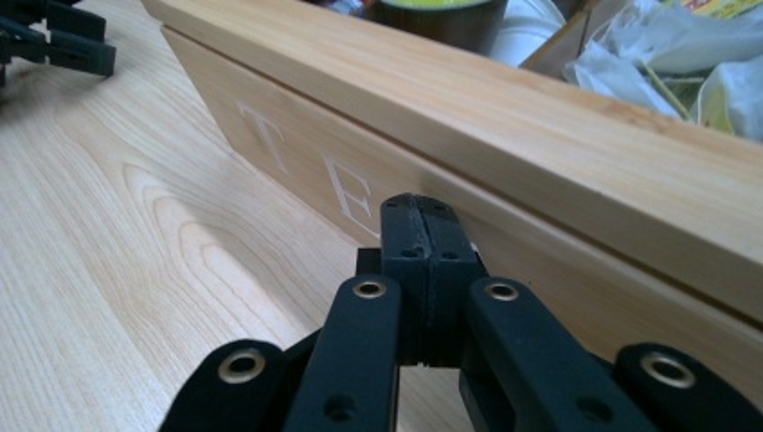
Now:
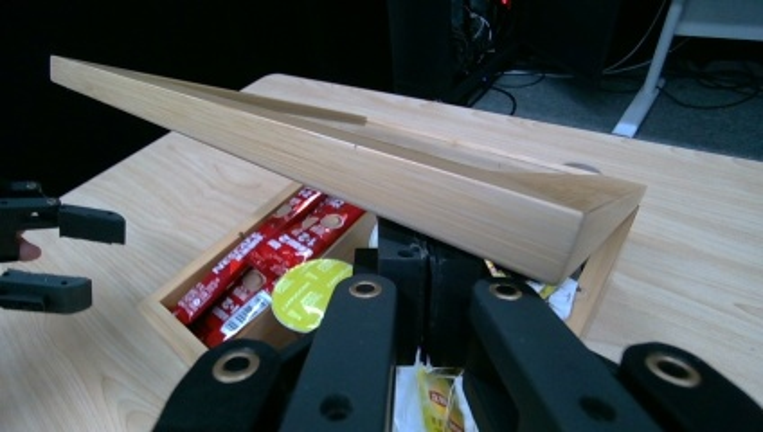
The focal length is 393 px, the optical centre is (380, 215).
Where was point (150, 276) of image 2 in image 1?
[178, 71]
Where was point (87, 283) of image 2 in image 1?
moved
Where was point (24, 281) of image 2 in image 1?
moved
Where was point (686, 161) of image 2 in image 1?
out of view
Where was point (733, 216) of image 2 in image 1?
out of view
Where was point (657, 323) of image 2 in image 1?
out of view
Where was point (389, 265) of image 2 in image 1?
on the gripper
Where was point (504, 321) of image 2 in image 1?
on the gripper
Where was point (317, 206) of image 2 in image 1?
out of view
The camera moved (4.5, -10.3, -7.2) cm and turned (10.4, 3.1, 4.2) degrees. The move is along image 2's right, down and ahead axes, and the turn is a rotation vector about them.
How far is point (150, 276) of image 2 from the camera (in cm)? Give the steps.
In image 1: (178, 71)
Lens distortion: small
Corrected for the turn = (178, 71) rotated by (-10.4, -3.1, -4.2) degrees = (153, 160)
Shift in y = 160 - 276 = -116 px
Pixels from centre = 160 - 215 = -55 px
Depth = (focal length * move down - pixels from centre * move ahead) / shift = (393 * (-10.3) - (-55) * (-7.2)) / (-116) = (-4047.9 - 396) / (-116) = -4443.9 / (-116) = 38.3 cm
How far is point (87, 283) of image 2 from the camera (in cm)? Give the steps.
In image 1: it moved, so can't triangulate
Depth by eye: about 21.9 cm
